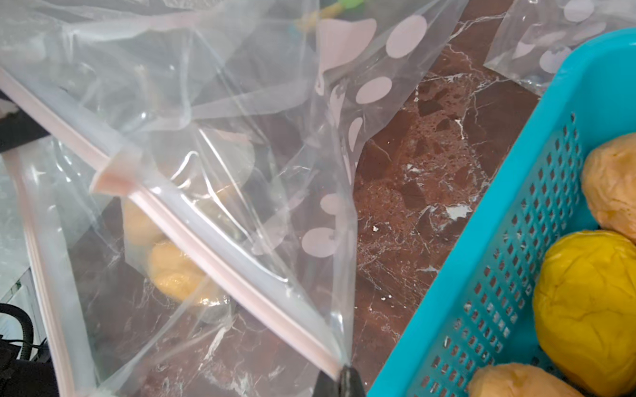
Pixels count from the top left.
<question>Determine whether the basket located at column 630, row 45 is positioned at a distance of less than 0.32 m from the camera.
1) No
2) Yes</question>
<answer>2</answer>
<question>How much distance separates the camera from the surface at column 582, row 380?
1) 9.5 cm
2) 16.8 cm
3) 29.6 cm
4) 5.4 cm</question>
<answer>2</answer>
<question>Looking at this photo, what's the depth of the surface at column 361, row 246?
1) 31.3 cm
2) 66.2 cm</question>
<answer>1</answer>
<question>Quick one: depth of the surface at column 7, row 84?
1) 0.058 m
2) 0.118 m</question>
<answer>2</answer>
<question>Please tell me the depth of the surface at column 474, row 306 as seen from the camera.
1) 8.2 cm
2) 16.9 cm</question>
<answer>2</answer>
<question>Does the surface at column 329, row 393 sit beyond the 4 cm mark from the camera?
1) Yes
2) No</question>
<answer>1</answer>
